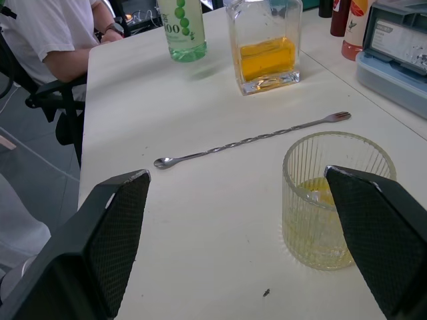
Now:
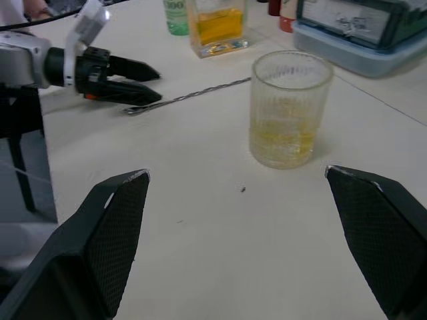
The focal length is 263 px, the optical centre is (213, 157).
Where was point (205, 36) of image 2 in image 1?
[250, 70]
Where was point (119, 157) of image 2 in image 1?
hidden
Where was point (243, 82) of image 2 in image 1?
[287, 132]
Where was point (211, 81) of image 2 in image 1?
[252, 128]
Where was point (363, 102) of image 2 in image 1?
out of view
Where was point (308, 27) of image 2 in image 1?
[377, 62]
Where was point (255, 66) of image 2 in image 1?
[291, 155]
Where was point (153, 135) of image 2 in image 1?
[180, 197]
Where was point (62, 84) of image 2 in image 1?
hidden
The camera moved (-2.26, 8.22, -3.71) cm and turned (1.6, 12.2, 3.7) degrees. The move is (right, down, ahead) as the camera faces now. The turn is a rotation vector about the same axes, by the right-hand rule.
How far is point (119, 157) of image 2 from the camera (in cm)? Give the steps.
Match in image 1: hidden, so can't triangulate
Depth by eye ≈ 28.5 cm
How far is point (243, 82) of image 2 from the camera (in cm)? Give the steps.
Match in image 1: (287, 132)
Lens distortion: small
Without the rotation = (287, 132) rotated by (-1.6, -12.2, -3.7) degrees = (228, 137)
Disparity in y = 137 − 82 = 55 px
Pixels from centre = 137 − 157 = -20 px
Depth = (focal length × move down − pixels from centre × move ahead) ÷ disparity = (263 × 8.22 − (-20) × (-3.71)) ÷ 55 = (2161.86 − 74.2) ÷ 55 = 2087.66 ÷ 55 = 38.0 cm
